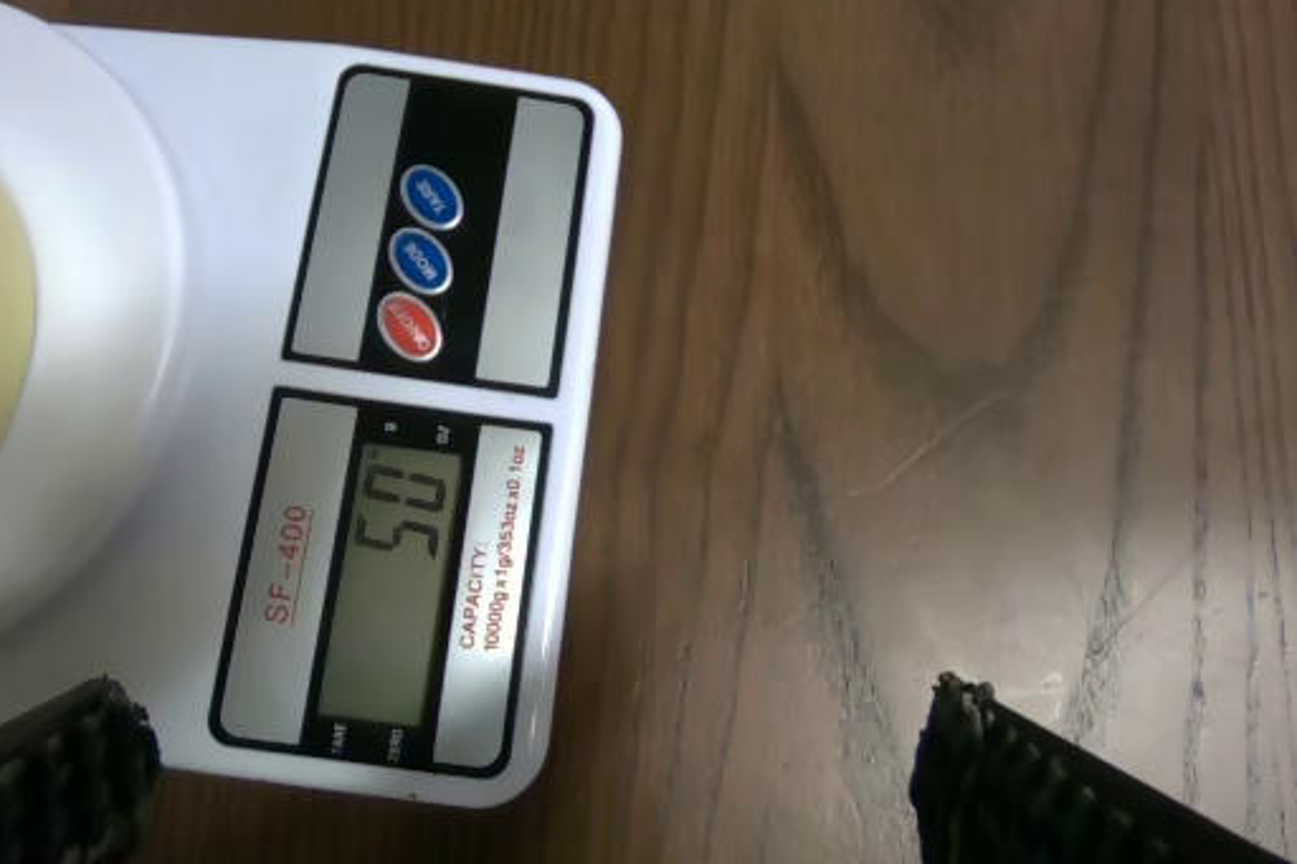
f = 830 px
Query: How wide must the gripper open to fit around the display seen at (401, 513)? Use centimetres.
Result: 2.0 centimetres
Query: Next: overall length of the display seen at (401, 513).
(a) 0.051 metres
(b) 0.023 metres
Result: (a)
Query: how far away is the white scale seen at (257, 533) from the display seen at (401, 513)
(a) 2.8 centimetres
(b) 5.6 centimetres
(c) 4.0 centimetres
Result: (a)
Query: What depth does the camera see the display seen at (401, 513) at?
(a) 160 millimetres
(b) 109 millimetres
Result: (a)
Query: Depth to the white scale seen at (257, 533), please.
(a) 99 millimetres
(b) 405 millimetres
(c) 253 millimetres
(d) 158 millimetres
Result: (d)
